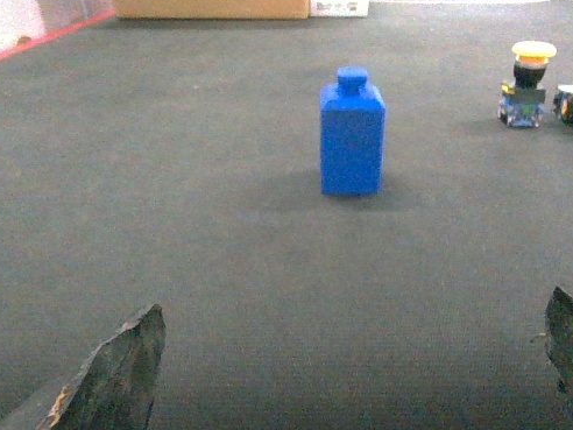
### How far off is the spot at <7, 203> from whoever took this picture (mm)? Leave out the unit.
381

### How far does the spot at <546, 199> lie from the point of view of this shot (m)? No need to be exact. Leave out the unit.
0.35

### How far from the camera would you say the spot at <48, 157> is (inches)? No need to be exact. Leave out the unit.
18

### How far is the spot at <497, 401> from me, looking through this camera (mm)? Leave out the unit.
221

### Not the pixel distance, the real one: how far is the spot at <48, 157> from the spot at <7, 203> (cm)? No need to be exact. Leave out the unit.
9

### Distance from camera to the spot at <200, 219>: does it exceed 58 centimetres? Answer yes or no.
No

